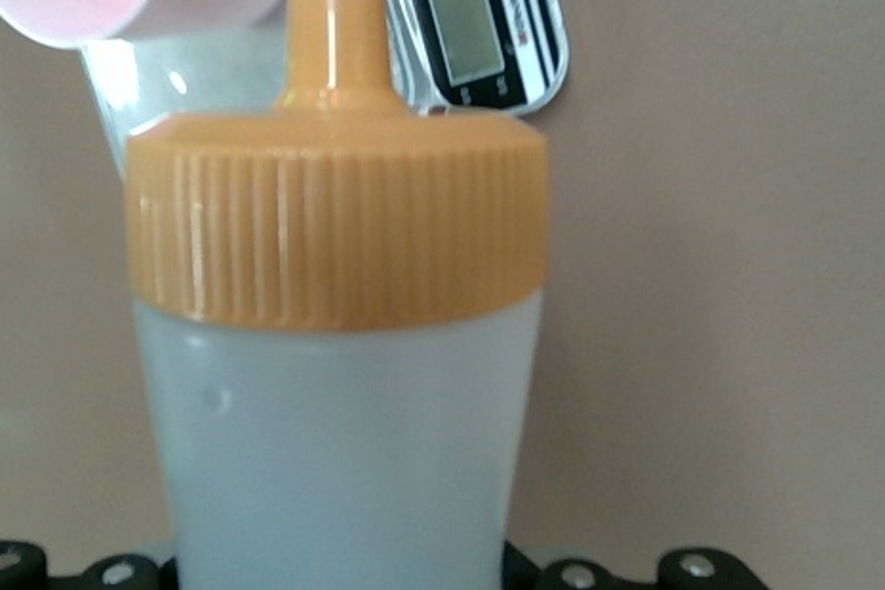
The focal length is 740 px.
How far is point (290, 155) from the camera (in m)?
0.07
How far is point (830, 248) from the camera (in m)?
0.26
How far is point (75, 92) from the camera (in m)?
0.37
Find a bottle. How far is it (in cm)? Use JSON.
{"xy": [337, 248], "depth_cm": 7.0}
